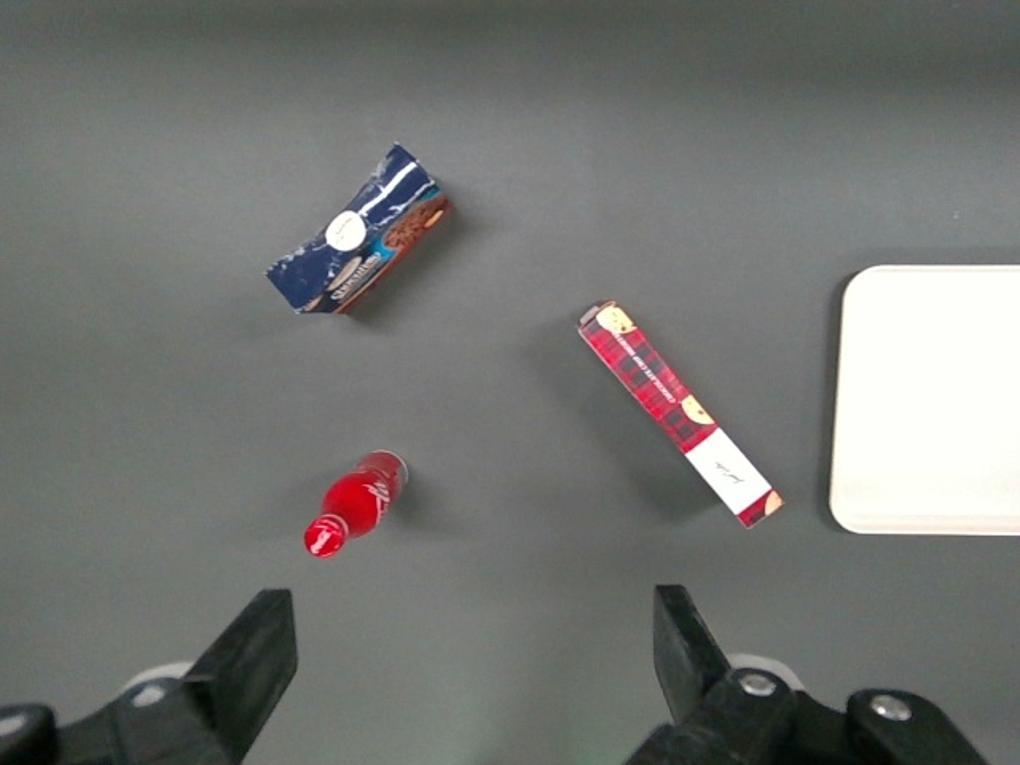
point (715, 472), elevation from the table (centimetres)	9.3
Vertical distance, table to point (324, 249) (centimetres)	10.4
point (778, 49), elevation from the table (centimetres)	0.0
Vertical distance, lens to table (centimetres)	61.4
